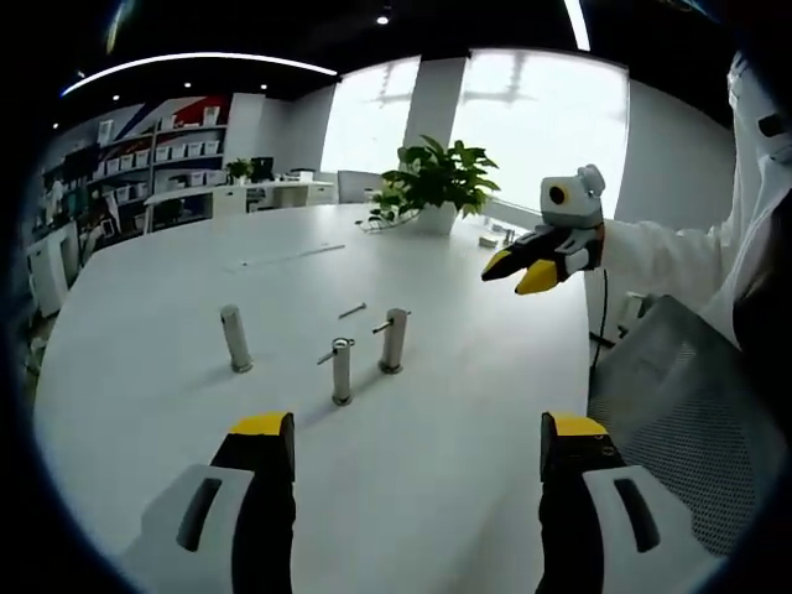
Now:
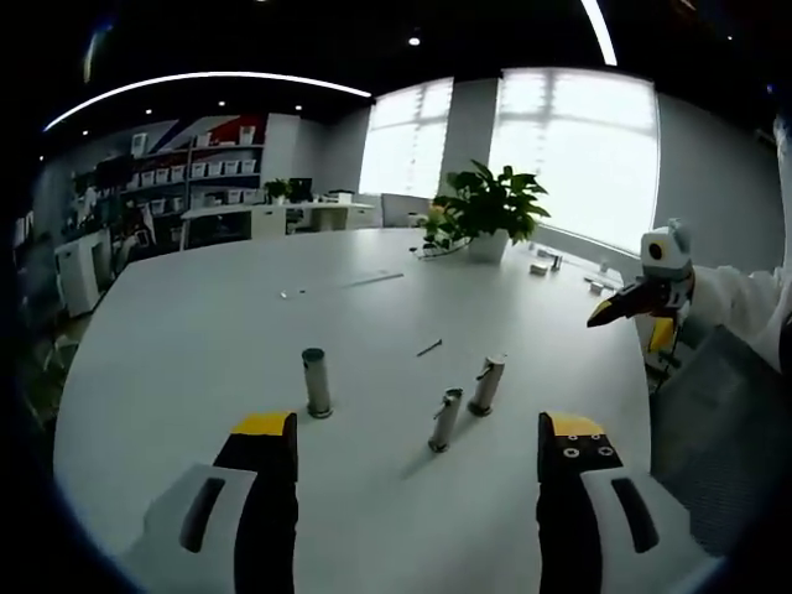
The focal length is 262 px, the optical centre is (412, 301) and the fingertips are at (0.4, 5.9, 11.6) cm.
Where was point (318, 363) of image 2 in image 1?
[234, 319]
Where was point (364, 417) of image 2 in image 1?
[279, 372]
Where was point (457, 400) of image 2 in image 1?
[345, 348]
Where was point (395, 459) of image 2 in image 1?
[300, 409]
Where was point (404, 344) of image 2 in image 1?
[329, 308]
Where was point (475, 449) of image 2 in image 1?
[382, 403]
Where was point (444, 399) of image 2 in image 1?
[333, 347]
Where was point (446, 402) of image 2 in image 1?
[334, 351]
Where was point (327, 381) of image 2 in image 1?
[244, 337]
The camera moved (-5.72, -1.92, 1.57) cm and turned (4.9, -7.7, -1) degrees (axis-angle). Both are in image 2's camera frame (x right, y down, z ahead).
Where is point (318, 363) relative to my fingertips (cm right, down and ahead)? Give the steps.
Same point in image 1: (234, 319)
Lens distortion: too large to triangulate
Depth: about 19.2 cm
Right of the camera: about -7.3 cm
Down from the camera: about 4.8 cm
From the fingertips = (right, down, depth) - fingertips = (-7.3, 4.8, 19.2) - (0.4, 5.9, 11.6) = (-7.7, -1.1, 7.6) cm
Would closing now pinch that exact spot? no
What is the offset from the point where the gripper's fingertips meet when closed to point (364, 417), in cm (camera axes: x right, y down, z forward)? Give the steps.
Same point in image 1: (279, 372)
Lens distortion: too large to triangulate
Depth: about 22.1 cm
Right of the camera: about -4.4 cm
Down from the camera: about 10.6 cm
From the fingertips = (right, down, depth) - fingertips = (-4.4, 10.6, 22.1) - (0.4, 5.9, 11.6) = (-4.8, 4.7, 10.5) cm
Would closing now pinch that exact spot? no
